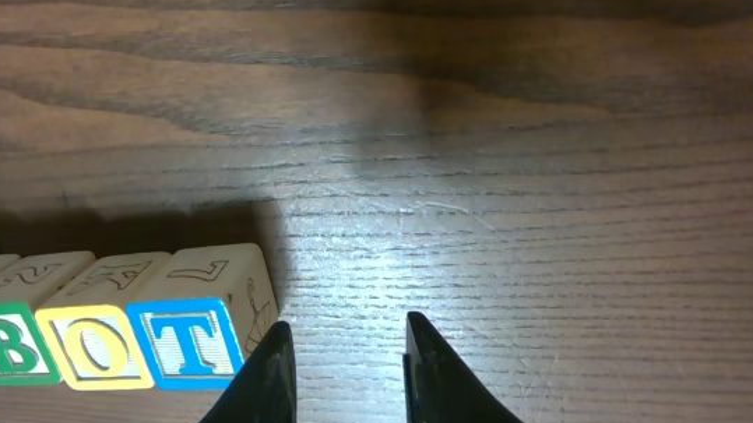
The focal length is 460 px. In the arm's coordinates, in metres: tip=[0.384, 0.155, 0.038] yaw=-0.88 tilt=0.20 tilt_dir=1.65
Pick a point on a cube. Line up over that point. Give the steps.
Cube: pixel (81, 317)
Going straight down, the gripper lands at: (362, 257)
Offset right in the image ≈ -0.074 m
Offset up in the image ≈ -0.011 m
Image right, in the arm's axes = (cos(yaw), sin(yaw)) = (cos(-0.88), sin(-0.88)) = (0.637, -0.771)
Image up, in the arm's axes = (-sin(yaw), cos(yaw)) = (0.771, 0.637)
Move = offset right × image right + offset up × image up = -0.074 × (0.637, -0.771) + (-0.011) × (0.771, 0.637) = (-0.056, 0.050) m
Target = tip + move = (0.384, 0.155) + (-0.056, 0.050) = (0.328, 0.205) m
Distance to move = √((-0.056)² + 0.050²) = 0.075 m
Lined up before moving (within 0.02 m)? 0.075 ≥ 0.02, so no
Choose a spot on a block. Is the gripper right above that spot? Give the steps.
Block: pixel (203, 314)
Going straight down, the gripper lands at: (362, 257)
Offset right in the image ≈ -0.038 m
Offset up in the image ≈ -0.005 m
Image right, in the arm's axes = (cos(yaw), sin(yaw)) = (cos(-0.88), sin(-0.88)) = (0.637, -0.771)
Image up, in the arm's axes = (-sin(yaw), cos(yaw)) = (0.771, 0.637)
Move = offset right × image right + offset up × image up = -0.038 × (0.637, -0.771) + (-0.005) × (0.771, 0.637) = (-0.028, 0.026) m
Target = tip + move = (0.384, 0.155) + (-0.028, 0.026) = (0.356, 0.181) m
Distance to move = √((-0.028)² + 0.026²) = 0.038 m
Lined up (within 0.02 m)? 0.038 ≥ 0.02, so no
